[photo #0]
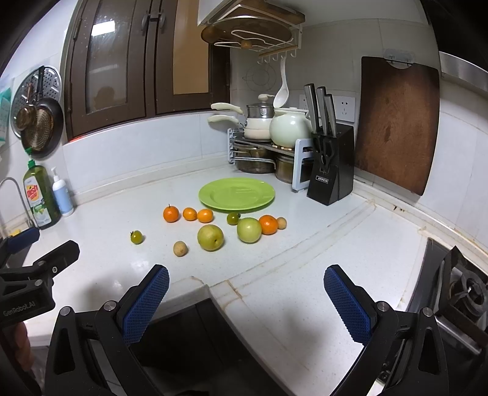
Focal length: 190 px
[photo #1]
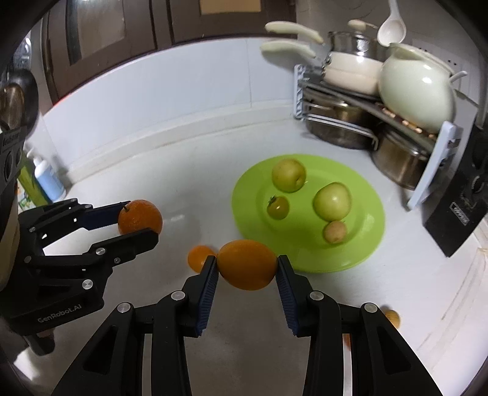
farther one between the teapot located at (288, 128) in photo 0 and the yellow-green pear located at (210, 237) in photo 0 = the teapot
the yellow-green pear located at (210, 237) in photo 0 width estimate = 0.049 meters
